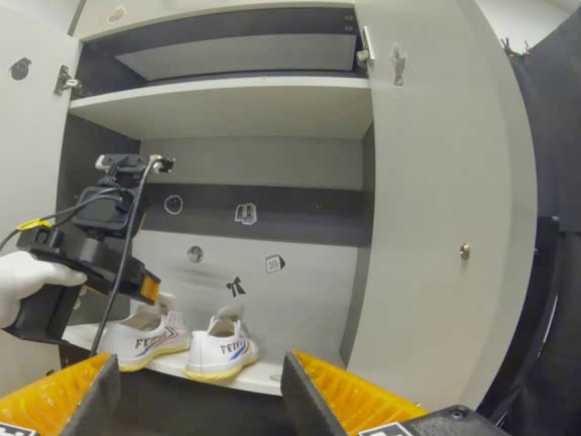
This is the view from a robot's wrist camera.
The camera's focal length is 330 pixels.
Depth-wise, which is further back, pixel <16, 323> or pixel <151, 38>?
pixel <151, 38>
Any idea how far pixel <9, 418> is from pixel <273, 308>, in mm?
631mm
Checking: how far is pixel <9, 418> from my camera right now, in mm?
52mm
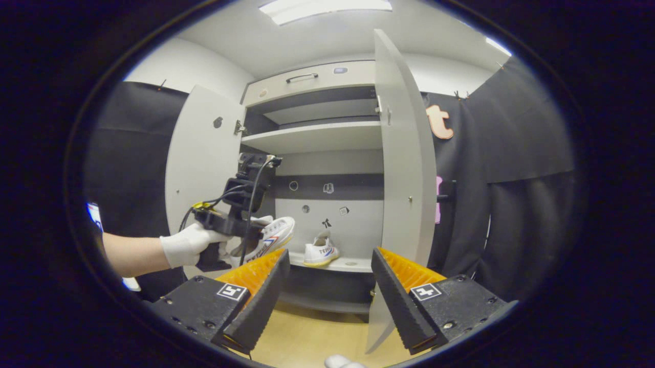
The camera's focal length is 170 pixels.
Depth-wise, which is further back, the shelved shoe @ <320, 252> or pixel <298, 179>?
pixel <298, 179>
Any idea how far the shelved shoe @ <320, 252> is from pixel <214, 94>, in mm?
666mm
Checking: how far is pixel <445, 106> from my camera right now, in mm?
764mm
